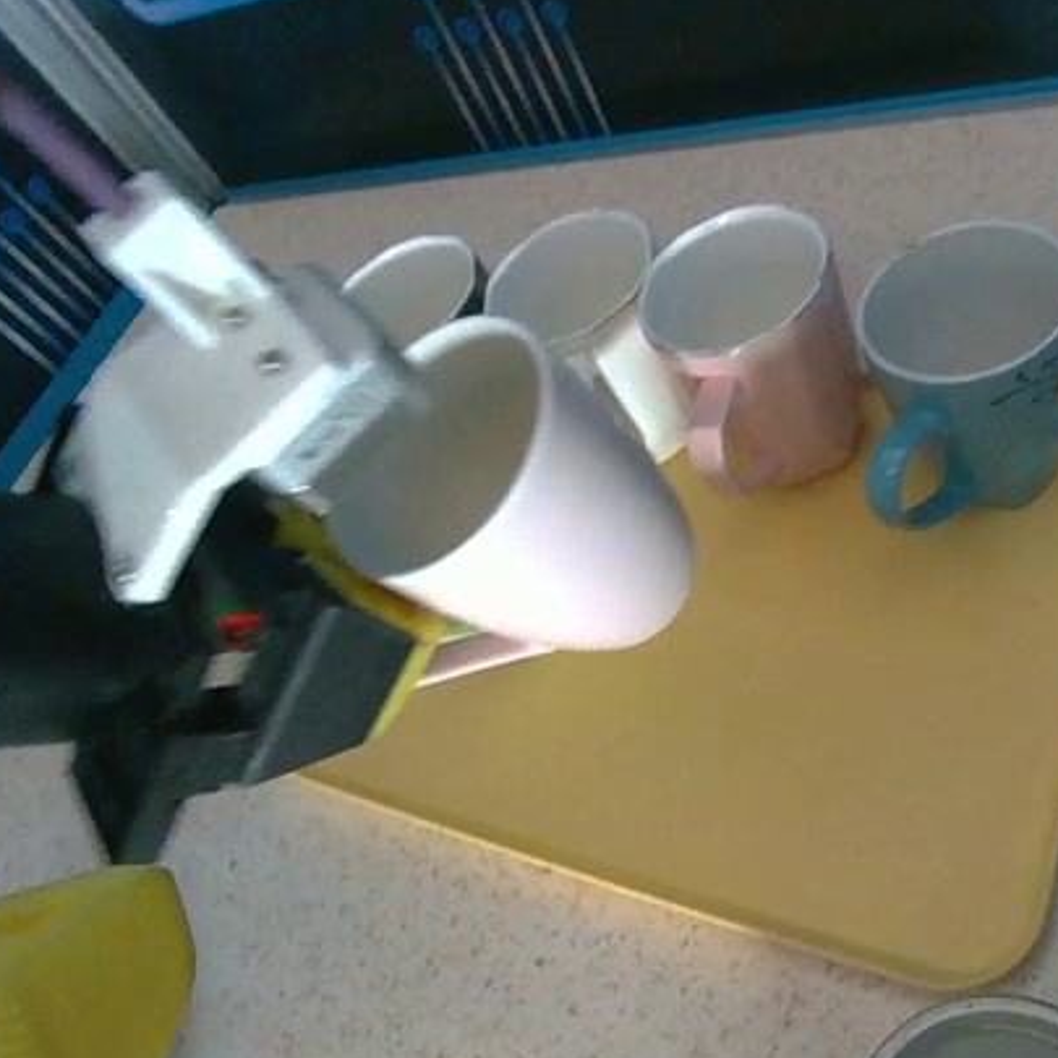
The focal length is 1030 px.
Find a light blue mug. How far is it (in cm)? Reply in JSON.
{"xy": [970, 320], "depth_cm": 39.5}
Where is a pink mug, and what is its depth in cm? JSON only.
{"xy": [743, 299], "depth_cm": 42.9}
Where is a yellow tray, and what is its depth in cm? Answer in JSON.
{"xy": [829, 764], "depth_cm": 40.6}
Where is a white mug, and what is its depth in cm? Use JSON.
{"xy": [576, 547], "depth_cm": 26.1}
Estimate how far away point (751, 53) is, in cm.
66.7
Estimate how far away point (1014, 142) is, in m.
0.58
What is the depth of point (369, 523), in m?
0.25
